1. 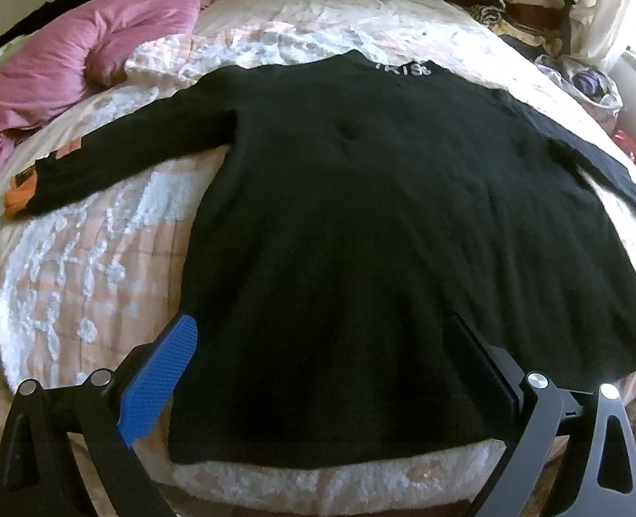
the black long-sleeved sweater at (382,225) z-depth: 208 millimetres
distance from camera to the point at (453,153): 268 millimetres
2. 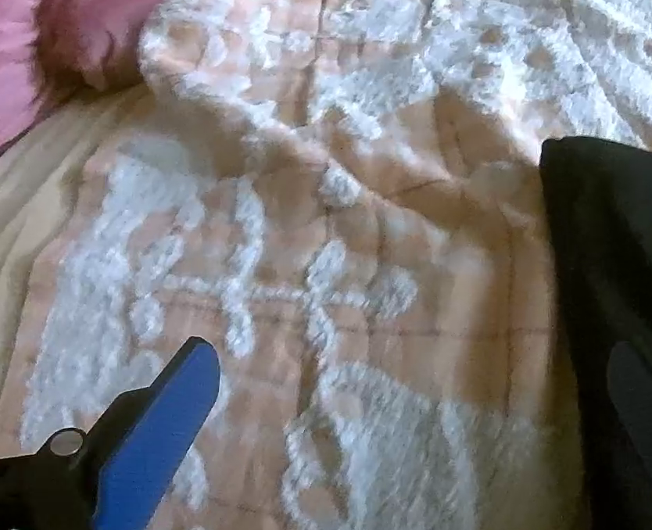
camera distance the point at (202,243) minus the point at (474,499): 74 millimetres
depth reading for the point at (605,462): 129 millimetres
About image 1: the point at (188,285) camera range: 180 millimetres
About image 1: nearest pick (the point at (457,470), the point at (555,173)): the point at (457,470)
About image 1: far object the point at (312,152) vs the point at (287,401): the point at (312,152)
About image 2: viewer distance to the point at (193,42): 288 millimetres
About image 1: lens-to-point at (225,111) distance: 271 millimetres
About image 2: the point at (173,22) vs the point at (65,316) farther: the point at (173,22)
